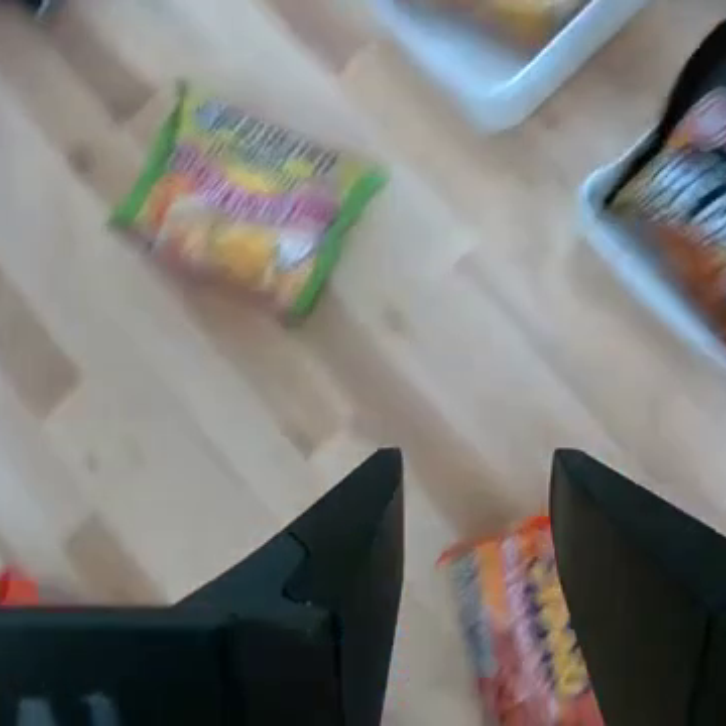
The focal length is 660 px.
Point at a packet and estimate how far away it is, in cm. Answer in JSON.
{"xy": [245, 202], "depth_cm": 39.6}
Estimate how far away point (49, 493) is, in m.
0.454
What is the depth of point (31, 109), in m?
0.469
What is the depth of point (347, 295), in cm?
42.3
